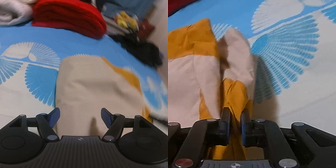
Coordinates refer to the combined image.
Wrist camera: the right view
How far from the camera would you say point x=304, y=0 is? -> I'd say 35.5 centimeters.
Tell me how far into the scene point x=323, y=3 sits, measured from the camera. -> 32.3 centimeters or so.
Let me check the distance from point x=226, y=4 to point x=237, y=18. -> Around 13.2 centimeters, point to point.
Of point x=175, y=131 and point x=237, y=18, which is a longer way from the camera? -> Point x=237, y=18 is further away.
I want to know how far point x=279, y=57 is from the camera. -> About 28.6 centimeters.
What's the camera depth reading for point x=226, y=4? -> The depth is 51.4 centimeters.
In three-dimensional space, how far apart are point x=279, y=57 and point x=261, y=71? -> It comes to 3.9 centimeters.
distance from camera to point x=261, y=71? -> It's 28.4 centimeters away.
